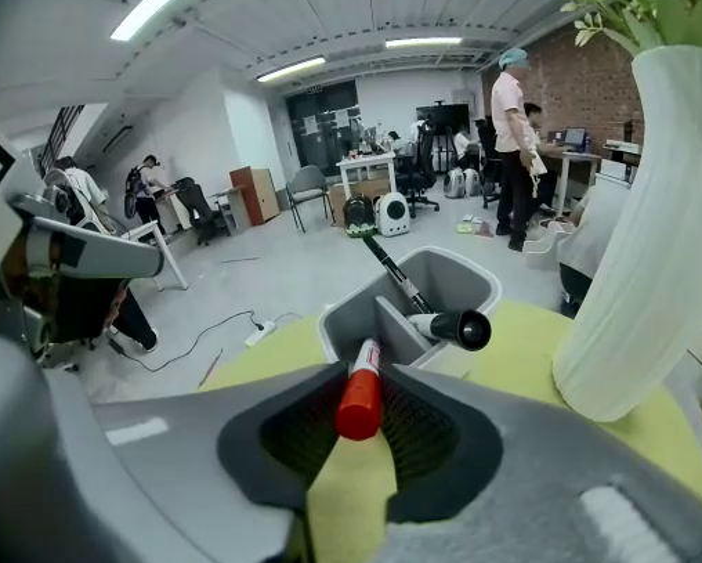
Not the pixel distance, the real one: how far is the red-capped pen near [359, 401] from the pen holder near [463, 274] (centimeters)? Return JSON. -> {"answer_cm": 12.8}
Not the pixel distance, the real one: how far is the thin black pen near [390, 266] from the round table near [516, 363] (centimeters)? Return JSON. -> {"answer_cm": 14.6}
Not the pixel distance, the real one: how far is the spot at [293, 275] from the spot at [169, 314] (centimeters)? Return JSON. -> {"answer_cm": 122.5}
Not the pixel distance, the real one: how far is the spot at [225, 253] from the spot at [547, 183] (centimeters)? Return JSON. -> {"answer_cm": 399.6}
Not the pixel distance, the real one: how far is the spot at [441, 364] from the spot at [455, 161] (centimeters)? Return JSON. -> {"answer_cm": 488.4}
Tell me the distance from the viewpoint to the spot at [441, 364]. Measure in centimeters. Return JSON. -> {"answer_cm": 12.3}
